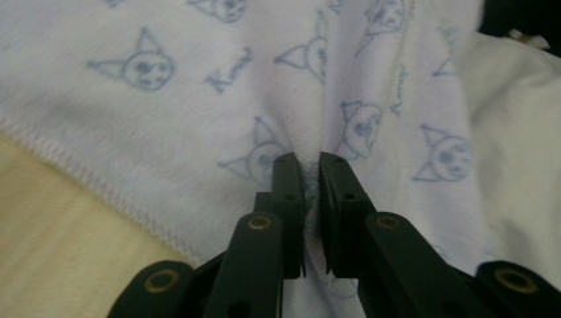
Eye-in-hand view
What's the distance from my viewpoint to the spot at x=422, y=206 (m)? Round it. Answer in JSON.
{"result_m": 0.14}
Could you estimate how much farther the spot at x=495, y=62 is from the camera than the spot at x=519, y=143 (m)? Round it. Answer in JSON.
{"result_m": 0.07}
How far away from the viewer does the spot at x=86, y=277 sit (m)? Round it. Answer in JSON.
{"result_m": 0.10}
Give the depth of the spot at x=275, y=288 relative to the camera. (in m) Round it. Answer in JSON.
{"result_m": 0.05}
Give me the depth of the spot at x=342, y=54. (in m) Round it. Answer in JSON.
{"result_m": 0.15}
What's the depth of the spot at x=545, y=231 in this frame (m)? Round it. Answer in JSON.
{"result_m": 0.16}
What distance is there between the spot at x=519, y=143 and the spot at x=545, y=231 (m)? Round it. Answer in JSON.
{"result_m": 0.05}
